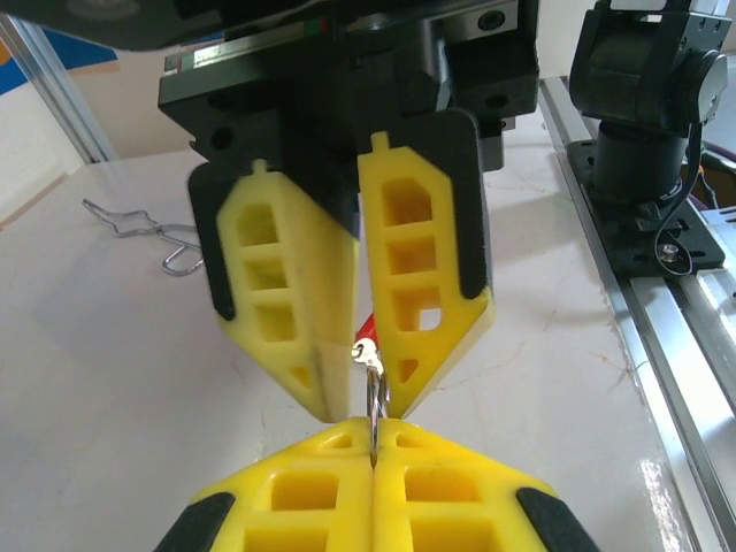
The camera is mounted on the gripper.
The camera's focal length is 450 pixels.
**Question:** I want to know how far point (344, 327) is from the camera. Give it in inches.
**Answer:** 5.0 in

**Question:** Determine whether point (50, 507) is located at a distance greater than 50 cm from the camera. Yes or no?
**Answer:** No

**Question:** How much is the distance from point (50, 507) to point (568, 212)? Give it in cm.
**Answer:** 43.0 cm

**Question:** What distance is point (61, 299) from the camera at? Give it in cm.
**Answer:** 44.2 cm

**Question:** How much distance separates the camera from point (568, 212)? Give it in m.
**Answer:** 0.386 m

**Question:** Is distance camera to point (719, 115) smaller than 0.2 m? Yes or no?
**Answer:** No

